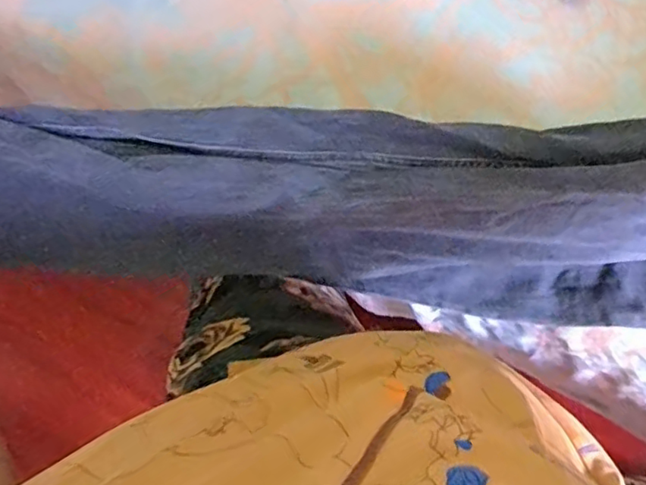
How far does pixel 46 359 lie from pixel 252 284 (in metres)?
0.20

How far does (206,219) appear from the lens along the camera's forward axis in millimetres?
496

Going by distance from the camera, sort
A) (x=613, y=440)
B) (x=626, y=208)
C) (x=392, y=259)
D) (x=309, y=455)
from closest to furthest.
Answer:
1. (x=309, y=455)
2. (x=626, y=208)
3. (x=392, y=259)
4. (x=613, y=440)

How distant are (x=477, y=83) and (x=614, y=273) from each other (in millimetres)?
242

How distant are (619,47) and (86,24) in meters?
0.61

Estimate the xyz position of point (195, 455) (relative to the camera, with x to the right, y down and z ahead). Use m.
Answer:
(-0.058, 0.101, 0.297)

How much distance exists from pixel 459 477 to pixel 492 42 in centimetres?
48.3

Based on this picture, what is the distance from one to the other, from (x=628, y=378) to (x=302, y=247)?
0.38 metres

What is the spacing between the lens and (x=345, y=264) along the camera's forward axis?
52.5cm

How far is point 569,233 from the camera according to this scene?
42.7cm

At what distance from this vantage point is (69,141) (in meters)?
0.47

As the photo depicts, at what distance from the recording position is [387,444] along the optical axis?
28.0 centimetres

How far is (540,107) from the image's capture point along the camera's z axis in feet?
1.89

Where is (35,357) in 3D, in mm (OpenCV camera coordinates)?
(-222, 90, 515)

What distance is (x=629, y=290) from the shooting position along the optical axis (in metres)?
0.49

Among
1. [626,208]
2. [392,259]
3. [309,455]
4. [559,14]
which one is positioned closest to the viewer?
[309,455]

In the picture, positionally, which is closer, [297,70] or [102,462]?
[102,462]

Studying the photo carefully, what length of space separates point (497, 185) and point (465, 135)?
0.05m

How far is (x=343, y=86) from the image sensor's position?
622 mm

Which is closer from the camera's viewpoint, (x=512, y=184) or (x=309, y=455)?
(x=309, y=455)

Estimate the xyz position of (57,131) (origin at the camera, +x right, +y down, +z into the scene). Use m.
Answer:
(-0.193, -0.084, 0.473)

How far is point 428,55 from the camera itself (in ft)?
2.00

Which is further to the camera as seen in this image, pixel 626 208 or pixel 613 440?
pixel 613 440
